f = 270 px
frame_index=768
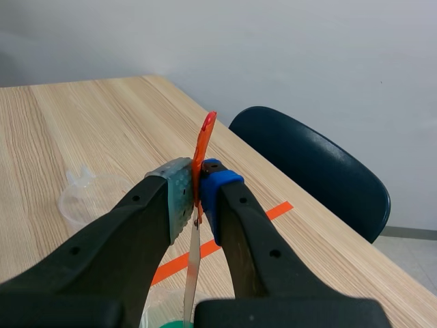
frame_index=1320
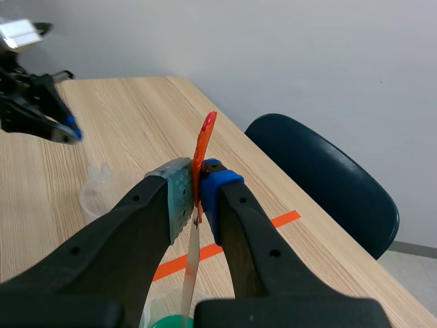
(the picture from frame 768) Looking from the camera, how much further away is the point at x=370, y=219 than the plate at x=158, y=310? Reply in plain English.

17.2 cm, approximately.

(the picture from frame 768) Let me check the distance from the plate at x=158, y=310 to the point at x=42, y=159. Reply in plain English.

~37.2 cm

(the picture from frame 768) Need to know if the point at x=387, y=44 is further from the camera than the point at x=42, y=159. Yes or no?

Yes

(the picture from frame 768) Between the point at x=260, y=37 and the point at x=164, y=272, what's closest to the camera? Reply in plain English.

The point at x=164, y=272, I think.

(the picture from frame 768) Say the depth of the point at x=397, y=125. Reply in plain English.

I'd estimate 103.0 cm.

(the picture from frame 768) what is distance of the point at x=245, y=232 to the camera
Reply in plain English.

7.3 cm or so.

